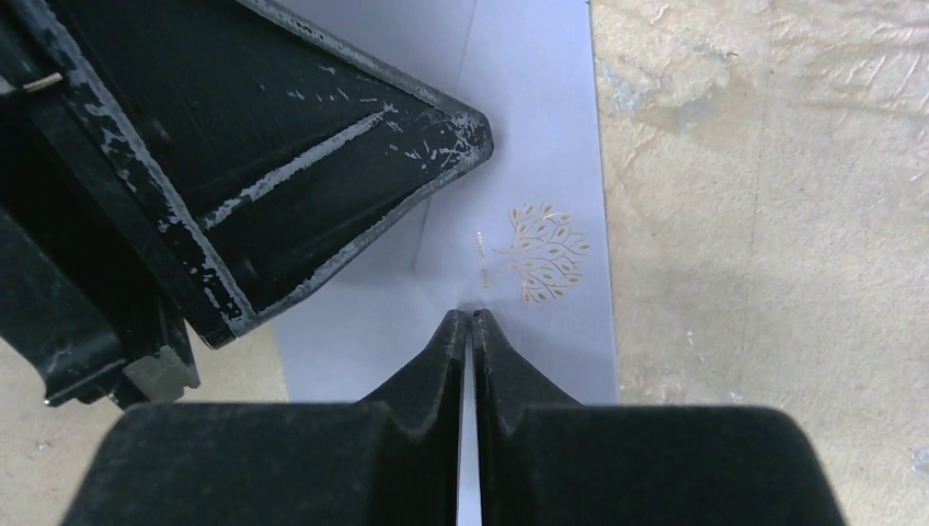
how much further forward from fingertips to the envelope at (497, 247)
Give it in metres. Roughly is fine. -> Still 0.02 metres.
